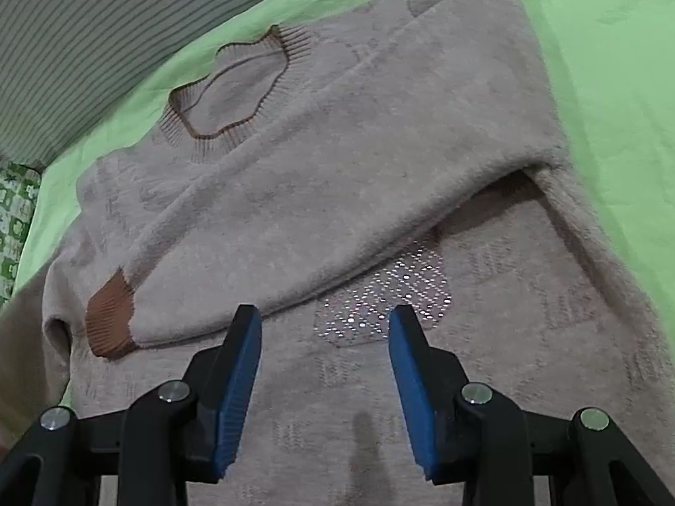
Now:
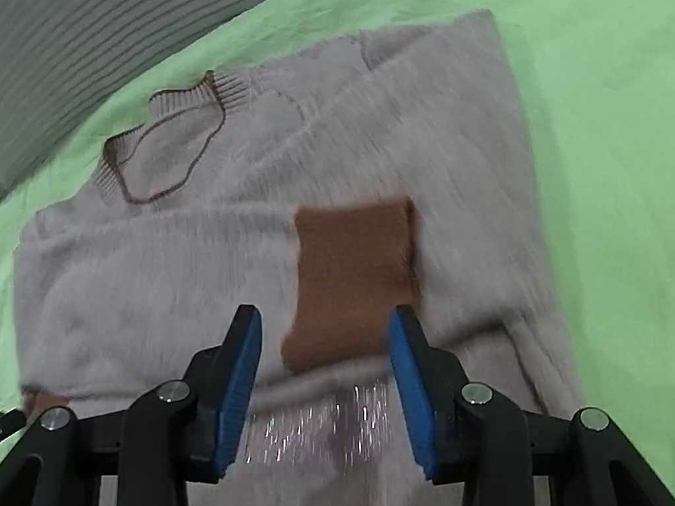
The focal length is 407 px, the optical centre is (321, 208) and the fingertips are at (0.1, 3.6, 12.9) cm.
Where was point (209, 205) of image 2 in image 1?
[278, 129]
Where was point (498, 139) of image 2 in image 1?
[521, 64]
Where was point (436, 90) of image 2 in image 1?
[469, 28]
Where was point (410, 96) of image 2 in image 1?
[449, 34]
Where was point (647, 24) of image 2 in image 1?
out of view
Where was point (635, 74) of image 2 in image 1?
[625, 16]
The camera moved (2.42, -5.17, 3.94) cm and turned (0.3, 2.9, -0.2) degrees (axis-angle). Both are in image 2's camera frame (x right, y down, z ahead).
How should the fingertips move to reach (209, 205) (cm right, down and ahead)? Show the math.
Match in image 1: (278, 129)
Lens distortion: small
With the camera's turn undone = (278, 129) rotated by (-0.3, -2.9, 0.2) degrees = (257, 131)
Disparity in y = 131 - 205 = -74 px
Pixels from centre = 131 - 208 = -77 px
Depth = (focal length * move down - pixels from centre * move ahead) / disparity = (407 * (-5.17) - (-77) * 3.94) / (-74) = (-2104.19 - (-303.38)) / (-74) = -1800.81 / (-74) = 24.3 cm
Right of the camera = (x - centre x) * depth / focal length = (209 - 321) * 24.3 / 407 = -6.7 cm
Down from the camera = (y - centre y) * depth / focal length = (205 - 208) * 24.3 / 407 = -0.2 cm
Offset = (right, down, depth) - fingertips = (-6.7, -0.2, 24.3) - (0.1, 3.6, 12.9) = (-6.8, -3.8, 11.4) cm
Between the fingers? no
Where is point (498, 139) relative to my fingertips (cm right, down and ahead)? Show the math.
Match in image 1: (521, 64)
Lens distortion: too large to triangulate
Estimated depth ~ 16.3 cm
Right of the camera ~ 7.7 cm
Down from the camera ~ -3.0 cm
Offset = (right, down, depth) - fingertips = (7.7, -3.0, 16.3) - (0.1, 3.6, 12.9) = (7.6, -6.6, 3.4) cm
Between the fingers? no
